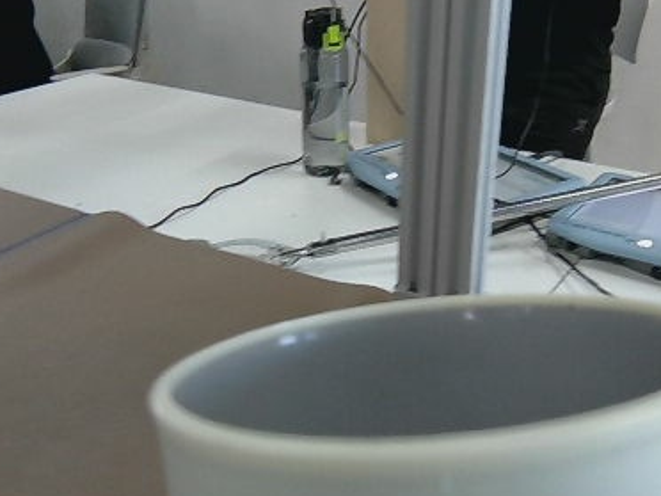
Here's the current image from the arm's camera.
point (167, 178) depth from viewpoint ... 48 inches
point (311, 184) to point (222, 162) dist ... 7 inches
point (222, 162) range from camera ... 51 inches
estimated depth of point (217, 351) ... 6 inches
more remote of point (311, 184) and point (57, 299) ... Point (311, 184)
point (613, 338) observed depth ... 6 inches
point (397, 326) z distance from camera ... 7 inches
